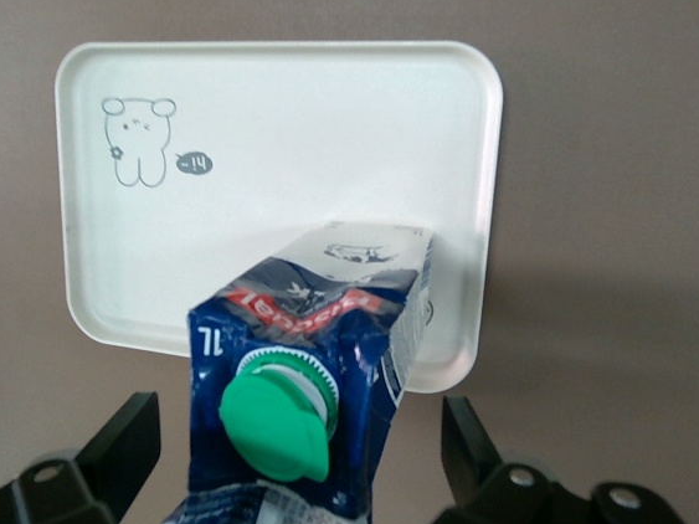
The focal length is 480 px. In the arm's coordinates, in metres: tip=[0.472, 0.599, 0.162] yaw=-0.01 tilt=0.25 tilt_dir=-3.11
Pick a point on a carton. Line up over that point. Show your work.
Carton: at (308, 368)
Spot straight below the gripper: (305, 407)
Offset right in the image ≈ 0.009 m
Offset up in the image ≈ 0.024 m
Image right, in the arm's axes = (cos(yaw), sin(yaw)) = (cos(-0.01), sin(-0.01)) = (1.000, -0.010)
Image up, in the arm's axes = (-sin(yaw), cos(yaw)) = (0.010, 1.000)
Move = offset right × image right + offset up × image up = 0.009 × (1.000, -0.010) + 0.024 × (0.010, 1.000) = (0.009, 0.024) m
Goal = tip + move = (0.472, 0.599) + (0.009, 0.024) = (0.481, 0.623) m
Distance to move = √(0.009² + 0.024²) = 0.026 m
Lined up before moving (within 0.02 m)? 0.026 ≥ 0.02, so no
